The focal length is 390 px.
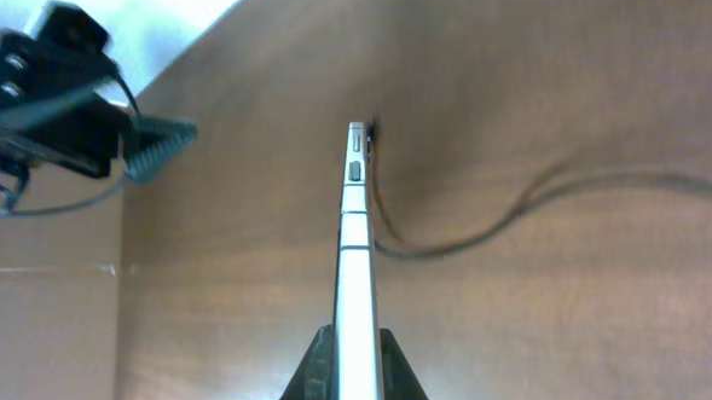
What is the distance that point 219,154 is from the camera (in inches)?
26.45

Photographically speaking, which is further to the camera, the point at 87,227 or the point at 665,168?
the point at 87,227

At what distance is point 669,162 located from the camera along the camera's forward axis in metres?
0.254

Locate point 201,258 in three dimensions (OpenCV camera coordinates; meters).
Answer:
(-0.265, 0.100, 0.676)

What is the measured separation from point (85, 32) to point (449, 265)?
0.377 metres

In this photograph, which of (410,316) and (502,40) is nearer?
(502,40)

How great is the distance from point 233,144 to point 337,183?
0.258 meters

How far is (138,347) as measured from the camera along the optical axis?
0.824 metres

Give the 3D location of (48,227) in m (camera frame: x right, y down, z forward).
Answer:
(-0.679, 0.062, 0.872)

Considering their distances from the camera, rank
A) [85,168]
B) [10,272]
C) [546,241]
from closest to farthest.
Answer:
[546,241] → [85,168] → [10,272]

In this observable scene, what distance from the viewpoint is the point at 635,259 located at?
0.857ft

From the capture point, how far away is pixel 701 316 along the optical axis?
235 mm

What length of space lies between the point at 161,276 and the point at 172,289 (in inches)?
2.37

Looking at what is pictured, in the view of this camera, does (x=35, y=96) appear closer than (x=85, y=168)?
Yes

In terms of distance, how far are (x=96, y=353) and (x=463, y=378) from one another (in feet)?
2.928

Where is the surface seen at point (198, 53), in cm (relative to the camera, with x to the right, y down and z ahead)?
(-30.7, -28.7, 77.2)

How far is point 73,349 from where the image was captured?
856 mm

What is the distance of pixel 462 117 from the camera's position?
14.31 inches

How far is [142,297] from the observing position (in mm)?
837

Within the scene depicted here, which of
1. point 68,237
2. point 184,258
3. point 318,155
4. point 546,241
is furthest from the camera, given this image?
point 68,237

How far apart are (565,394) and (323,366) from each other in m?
0.285

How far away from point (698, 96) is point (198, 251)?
0.679m

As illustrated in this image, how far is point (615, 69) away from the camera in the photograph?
28.1cm
